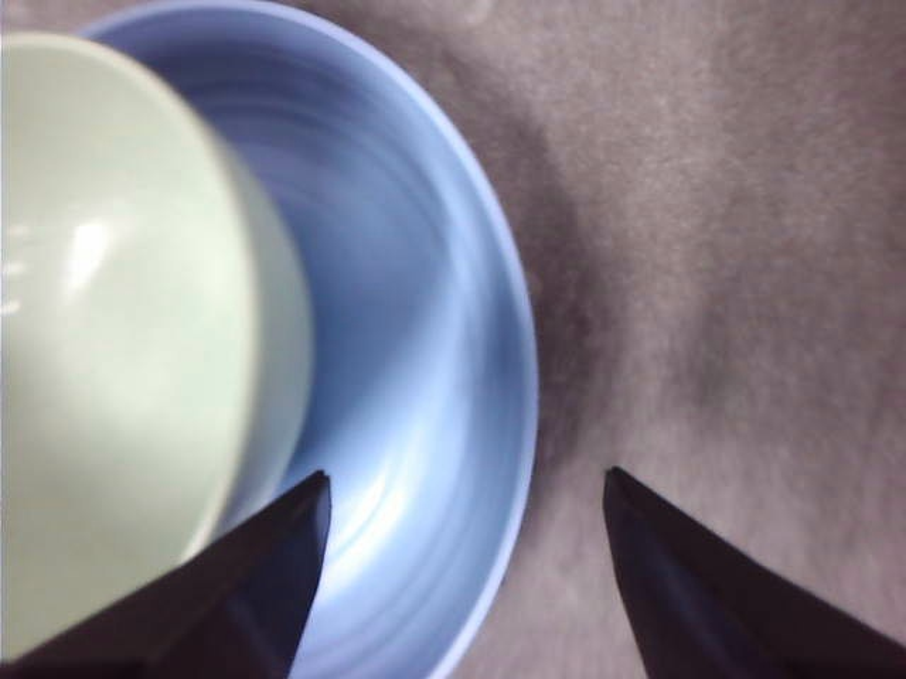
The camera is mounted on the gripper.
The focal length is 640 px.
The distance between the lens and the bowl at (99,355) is 19 cm.
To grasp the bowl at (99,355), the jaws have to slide left.
